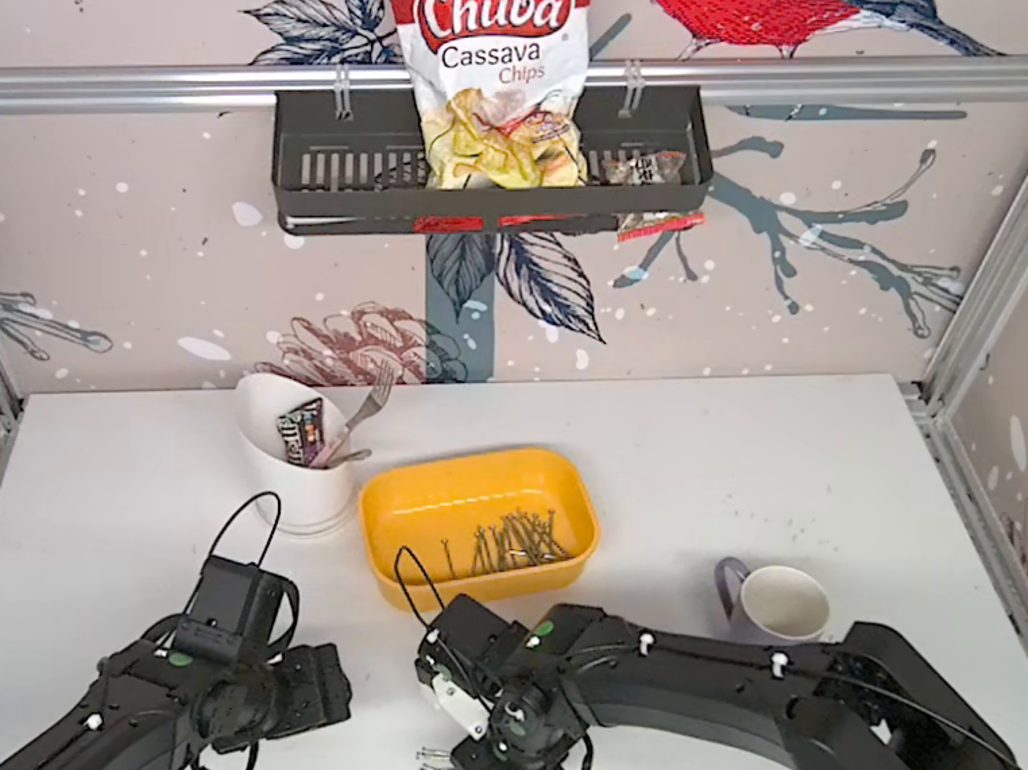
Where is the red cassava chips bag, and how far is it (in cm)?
(493, 12), 81.3 cm
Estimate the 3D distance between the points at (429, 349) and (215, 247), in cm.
29.1
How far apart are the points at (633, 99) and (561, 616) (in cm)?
52.2
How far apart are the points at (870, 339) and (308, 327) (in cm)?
70.8
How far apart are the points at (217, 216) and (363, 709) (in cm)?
56.8
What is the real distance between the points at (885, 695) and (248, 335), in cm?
89.5
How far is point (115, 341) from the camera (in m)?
1.23
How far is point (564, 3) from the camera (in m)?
0.82
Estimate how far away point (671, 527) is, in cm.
110.0
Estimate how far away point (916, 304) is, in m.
1.21
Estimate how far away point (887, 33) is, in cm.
94.6
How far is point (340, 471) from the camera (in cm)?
104.2
